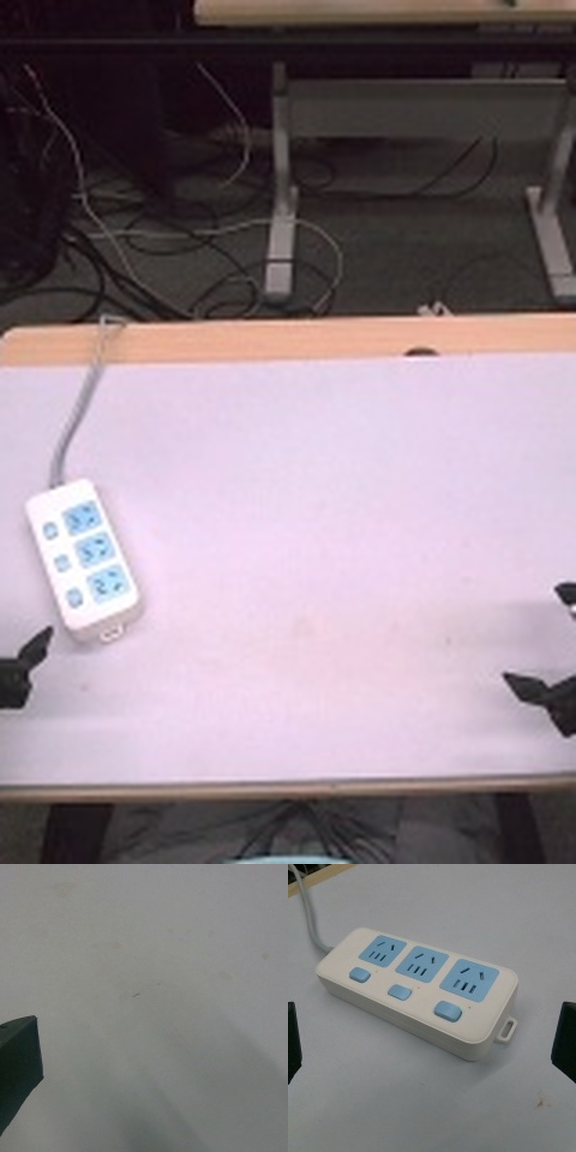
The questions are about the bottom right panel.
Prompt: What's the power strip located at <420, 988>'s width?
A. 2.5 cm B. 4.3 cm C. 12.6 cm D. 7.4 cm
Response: D

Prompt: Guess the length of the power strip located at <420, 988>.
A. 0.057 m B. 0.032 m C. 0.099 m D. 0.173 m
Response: D

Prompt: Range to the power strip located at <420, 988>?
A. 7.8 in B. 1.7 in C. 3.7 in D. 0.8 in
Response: A

